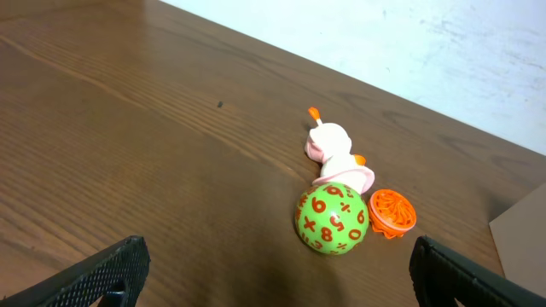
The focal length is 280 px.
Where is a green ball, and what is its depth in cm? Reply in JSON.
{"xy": [330, 205], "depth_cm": 22.9}
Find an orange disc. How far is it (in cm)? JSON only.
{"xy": [393, 216], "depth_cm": 29.1}
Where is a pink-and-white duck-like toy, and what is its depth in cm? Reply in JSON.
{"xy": [328, 143], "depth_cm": 32.8}
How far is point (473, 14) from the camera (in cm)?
46.3
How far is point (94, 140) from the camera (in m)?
0.296
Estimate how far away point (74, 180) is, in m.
0.256
